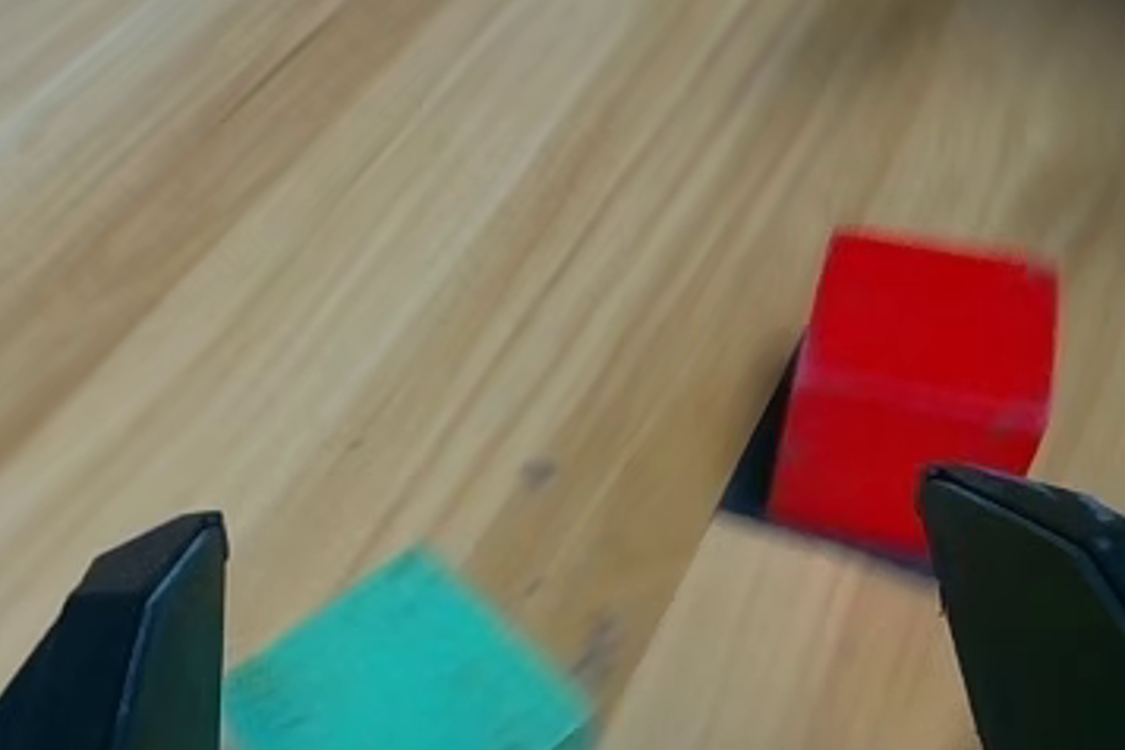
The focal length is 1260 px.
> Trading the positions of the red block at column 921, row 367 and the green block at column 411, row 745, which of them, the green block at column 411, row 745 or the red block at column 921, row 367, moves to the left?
The red block
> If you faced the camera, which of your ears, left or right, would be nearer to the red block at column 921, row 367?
Left
